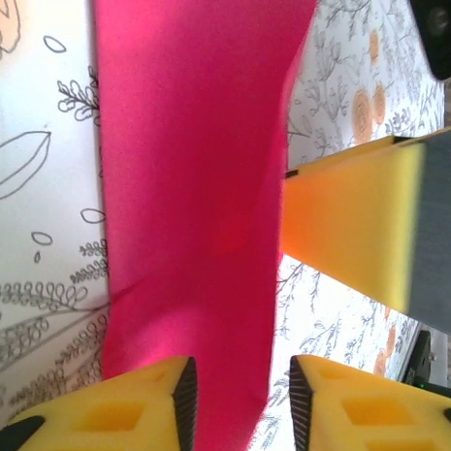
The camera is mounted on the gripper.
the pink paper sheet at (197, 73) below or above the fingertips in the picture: above
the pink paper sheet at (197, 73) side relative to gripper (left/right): left
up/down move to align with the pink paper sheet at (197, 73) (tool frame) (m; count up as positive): 0.066
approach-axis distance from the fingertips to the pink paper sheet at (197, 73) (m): 0.041
